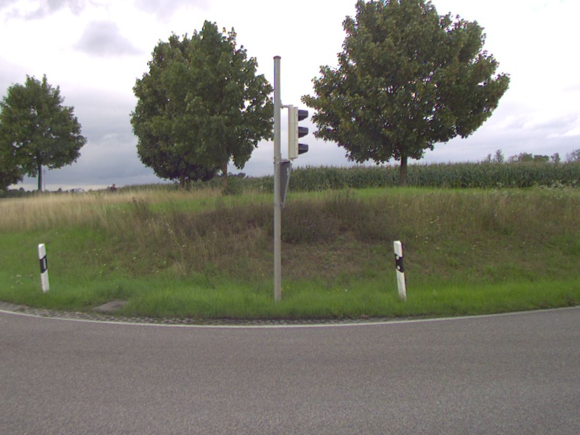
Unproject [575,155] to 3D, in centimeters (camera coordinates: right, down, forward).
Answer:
(1912, -410, 4061)

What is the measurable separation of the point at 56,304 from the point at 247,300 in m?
3.08

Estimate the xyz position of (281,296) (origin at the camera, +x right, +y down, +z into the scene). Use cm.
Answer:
(-16, 123, 885)

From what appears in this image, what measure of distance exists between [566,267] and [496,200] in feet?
9.73

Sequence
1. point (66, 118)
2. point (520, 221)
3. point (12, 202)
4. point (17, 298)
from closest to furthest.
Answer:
1. point (17, 298)
2. point (520, 221)
3. point (12, 202)
4. point (66, 118)

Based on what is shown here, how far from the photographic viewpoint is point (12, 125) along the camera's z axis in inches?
1357

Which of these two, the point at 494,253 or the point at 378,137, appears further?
the point at 378,137

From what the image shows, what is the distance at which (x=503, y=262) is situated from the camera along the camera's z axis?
13280 mm

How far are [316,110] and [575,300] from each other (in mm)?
20031

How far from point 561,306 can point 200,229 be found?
7.20 metres

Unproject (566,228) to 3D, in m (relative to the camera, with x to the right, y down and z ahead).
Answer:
(7.18, 0.27, 15.69)

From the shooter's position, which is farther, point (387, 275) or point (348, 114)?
point (348, 114)

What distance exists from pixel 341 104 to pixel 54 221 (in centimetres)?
1382

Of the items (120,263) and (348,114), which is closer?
(120,263)

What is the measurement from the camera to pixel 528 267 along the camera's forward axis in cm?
1303

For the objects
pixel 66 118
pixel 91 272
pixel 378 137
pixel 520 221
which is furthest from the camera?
pixel 66 118

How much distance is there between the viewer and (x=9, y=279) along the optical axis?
33.9 feet

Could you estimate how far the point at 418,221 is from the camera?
14037 millimetres

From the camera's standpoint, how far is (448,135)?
2596cm

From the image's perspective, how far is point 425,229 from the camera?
1389cm

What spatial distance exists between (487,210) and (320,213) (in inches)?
186

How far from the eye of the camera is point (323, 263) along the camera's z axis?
39.2 feet

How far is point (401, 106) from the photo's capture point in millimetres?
23780
